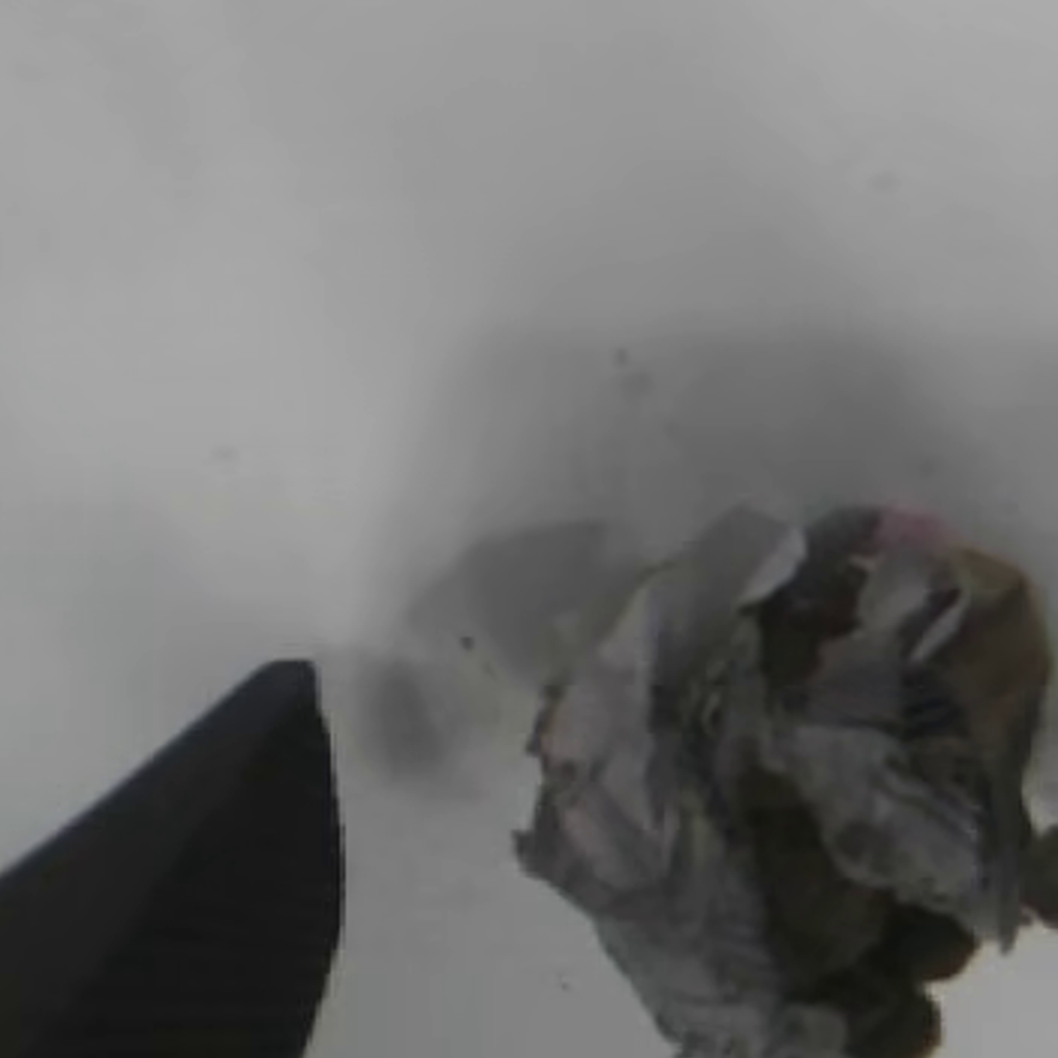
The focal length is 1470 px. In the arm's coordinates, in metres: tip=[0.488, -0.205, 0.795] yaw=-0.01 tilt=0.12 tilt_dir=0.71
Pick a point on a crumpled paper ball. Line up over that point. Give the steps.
Crumpled paper ball: at (795, 822)
Where the gripper would land: (720, 696)
Error right in the picture ≈ 0.005 m
Error up in the picture ≈ -0.008 m
Picture right, in the arm's axes = (cos(yaw), sin(yaw)) = (cos(-0.01), sin(-0.01)) = (1.000, -0.010)
Picture up, in the arm's axes = (-sin(yaw), cos(yaw)) = (0.010, 1.000)
Move = error right · picture right + error up · picture up = 0.005 · (1.000, -0.010) + (-0.008) · (0.010, 1.000) = (0.005, -0.008) m
New position = tip + move = (0.488, -0.205) + (0.005, -0.008) = (0.493, -0.213) m
Length of the move = √(0.005² + (-0.008)²) = 0.009 m
Lined up to begin with (within 0.02 m)? 0.009 < 0.02, so yes
